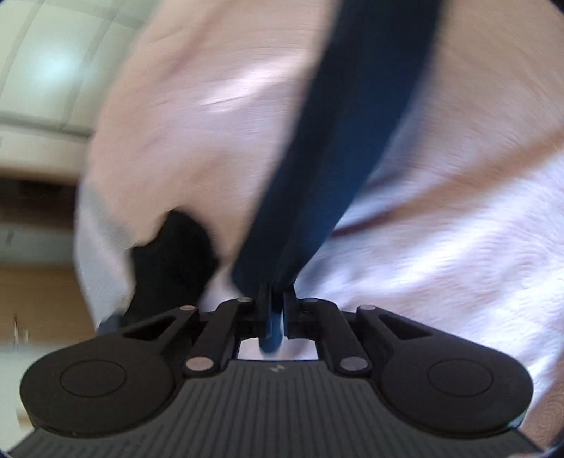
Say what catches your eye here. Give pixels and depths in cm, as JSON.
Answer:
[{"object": "fuzzy pink blanket", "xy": [441, 264], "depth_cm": 11.5}, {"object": "navy garment", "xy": [338, 148], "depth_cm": 14.9}]

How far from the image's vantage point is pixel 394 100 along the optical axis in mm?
131

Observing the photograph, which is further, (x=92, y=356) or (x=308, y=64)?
(x=308, y=64)

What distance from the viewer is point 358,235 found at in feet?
0.492

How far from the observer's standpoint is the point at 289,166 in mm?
182

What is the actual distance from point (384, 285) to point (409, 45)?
0.496 ft

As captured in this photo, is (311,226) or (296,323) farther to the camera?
(311,226)

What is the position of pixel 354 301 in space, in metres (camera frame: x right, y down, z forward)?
(0.043, 0.039, 0.148)

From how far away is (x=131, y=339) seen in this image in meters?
0.066

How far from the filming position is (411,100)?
12.7 cm

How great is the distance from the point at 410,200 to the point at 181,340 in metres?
0.127

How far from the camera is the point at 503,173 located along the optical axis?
93mm

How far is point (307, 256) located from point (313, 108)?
100 mm

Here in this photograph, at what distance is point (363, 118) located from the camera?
14.1 centimetres

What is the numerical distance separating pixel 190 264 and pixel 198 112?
18.5 cm

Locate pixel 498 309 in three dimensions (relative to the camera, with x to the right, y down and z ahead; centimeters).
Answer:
(10.5, 3.6, 9.2)

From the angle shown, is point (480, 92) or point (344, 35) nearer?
point (480, 92)

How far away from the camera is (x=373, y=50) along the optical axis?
0.131m
